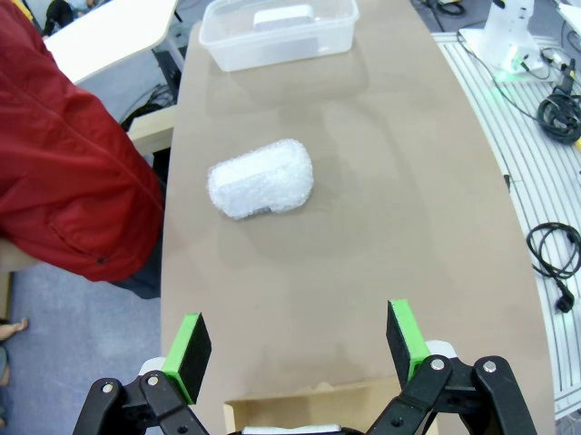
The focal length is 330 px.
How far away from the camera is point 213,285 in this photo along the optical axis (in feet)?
1.630

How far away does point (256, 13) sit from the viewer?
2.109ft

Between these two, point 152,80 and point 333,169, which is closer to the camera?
point 333,169

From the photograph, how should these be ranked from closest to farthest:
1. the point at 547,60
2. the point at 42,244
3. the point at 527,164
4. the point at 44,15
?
the point at 42,244 < the point at 527,164 < the point at 547,60 < the point at 44,15

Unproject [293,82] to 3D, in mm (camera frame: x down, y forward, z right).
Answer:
(-288, 633, 2)

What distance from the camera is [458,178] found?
497mm

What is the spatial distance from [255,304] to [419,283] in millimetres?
243

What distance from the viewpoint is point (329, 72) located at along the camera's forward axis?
0.629 m

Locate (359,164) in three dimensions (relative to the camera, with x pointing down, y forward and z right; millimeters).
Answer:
(-97, 536, 110)

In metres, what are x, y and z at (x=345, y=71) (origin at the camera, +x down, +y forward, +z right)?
(-0.312, 0.623, 0.108)

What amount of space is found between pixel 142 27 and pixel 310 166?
851mm

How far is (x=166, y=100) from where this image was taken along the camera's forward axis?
1.972 m

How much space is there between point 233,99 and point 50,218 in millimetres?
430

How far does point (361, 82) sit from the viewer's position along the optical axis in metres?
0.605

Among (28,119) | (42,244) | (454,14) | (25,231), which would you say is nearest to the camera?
(28,119)

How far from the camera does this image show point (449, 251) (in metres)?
0.456

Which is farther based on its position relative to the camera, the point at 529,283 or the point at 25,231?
the point at 25,231

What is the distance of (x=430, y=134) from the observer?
0.537m

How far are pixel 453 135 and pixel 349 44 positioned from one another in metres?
0.294

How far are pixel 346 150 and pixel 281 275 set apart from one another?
0.238m

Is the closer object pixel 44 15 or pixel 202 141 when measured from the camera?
pixel 202 141

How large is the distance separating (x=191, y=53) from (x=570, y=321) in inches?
42.24

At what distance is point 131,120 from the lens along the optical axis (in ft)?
6.168
